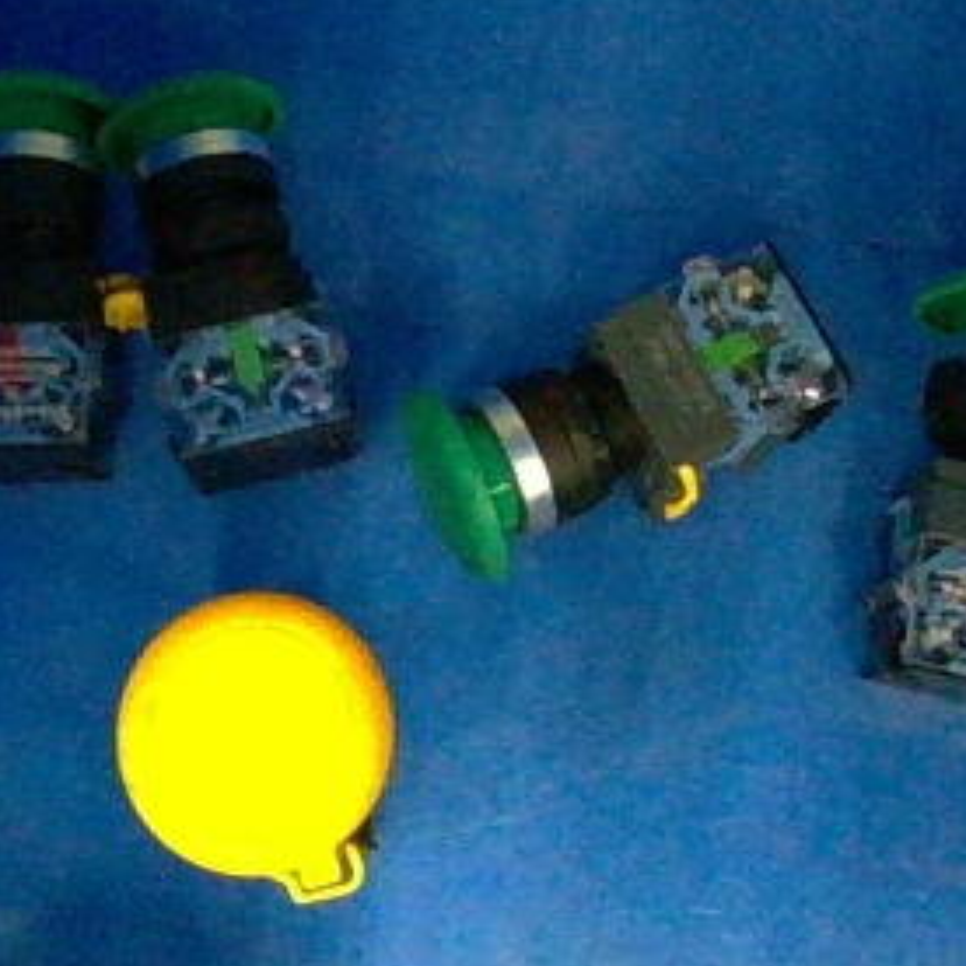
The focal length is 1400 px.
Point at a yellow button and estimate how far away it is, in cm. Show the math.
Pixel: (257, 736)
Edges: (221, 872), (292, 598)
Apparent span = sqrt((292 - 221)^2 + (872 - 598)^2) = 283 px
Real span ≈ 3.8 cm
Distance from the camera = focal length * real span / apparent span = 1400 * 3.8 / 283 = 18.8 cm
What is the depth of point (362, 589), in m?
0.272
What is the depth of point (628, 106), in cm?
31.3
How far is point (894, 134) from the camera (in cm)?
31.0
